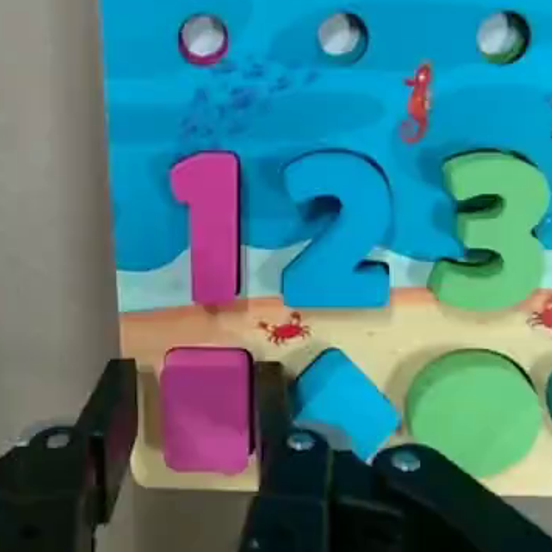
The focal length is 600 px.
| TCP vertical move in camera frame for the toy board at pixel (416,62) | Up |
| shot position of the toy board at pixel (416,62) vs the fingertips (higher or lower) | Higher |
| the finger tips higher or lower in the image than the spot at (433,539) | Higher |
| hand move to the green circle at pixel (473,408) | Right by 2.8 inches, down by 0.2 inches, back by 0.0 inches |
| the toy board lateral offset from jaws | Right by 2.0 inches |
